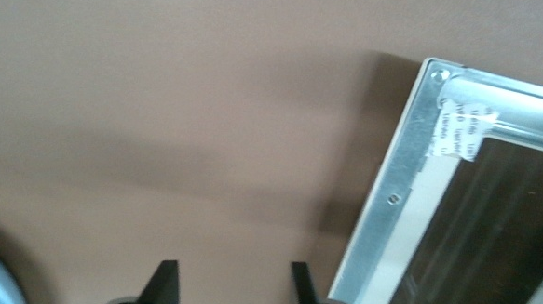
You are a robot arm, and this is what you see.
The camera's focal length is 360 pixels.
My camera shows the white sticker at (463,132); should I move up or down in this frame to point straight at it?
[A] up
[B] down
[A]
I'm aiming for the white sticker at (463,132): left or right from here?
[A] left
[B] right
[B]
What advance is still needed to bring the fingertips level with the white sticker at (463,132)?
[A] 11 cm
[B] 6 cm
[B]
